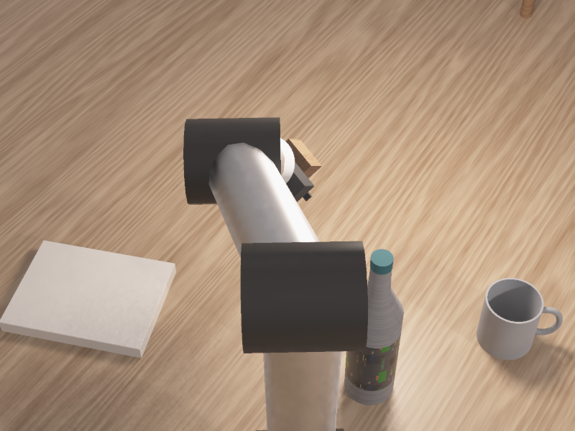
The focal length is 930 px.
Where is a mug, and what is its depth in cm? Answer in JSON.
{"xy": [514, 308], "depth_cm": 149.2}
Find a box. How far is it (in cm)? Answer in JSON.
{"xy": [90, 298], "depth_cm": 151.5}
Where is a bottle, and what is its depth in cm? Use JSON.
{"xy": [383, 337], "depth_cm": 127.6}
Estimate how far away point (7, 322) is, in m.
1.482
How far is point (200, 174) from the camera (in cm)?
108.6
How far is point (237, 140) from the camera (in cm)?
108.9
